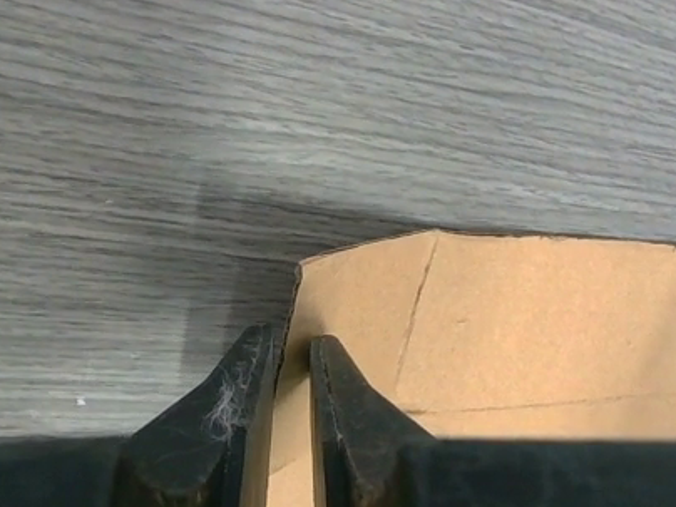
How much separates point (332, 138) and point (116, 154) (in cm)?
5.2

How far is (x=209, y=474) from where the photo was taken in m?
0.066

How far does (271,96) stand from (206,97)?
16 millimetres

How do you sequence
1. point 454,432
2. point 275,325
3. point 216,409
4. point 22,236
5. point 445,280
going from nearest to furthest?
point 216,409, point 22,236, point 275,325, point 445,280, point 454,432

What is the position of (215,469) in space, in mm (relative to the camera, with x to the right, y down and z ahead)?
(-13, 23, 70)

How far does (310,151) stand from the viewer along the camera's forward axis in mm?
160

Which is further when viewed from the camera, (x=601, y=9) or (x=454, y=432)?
(x=454, y=432)

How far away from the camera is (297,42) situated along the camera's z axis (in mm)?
150

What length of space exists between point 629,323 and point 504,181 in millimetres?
81

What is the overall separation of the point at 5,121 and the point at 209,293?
6.0 centimetres

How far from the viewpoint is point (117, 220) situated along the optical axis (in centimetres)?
14.4

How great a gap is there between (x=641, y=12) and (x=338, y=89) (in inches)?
3.85

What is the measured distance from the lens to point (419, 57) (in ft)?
0.543

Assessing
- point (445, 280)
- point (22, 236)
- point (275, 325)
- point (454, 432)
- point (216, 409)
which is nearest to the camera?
point (216, 409)

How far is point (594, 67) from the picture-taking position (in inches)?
7.55

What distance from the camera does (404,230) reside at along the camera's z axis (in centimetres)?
18.0

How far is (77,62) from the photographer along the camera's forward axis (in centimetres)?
13.0

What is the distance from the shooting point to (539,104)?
18.7 cm

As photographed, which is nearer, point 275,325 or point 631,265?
point 275,325

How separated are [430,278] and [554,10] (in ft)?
0.260

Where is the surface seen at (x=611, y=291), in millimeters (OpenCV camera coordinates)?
(91, 13, 224)

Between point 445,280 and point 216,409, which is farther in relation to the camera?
point 445,280

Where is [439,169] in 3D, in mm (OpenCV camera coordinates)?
(27, -22, 179)
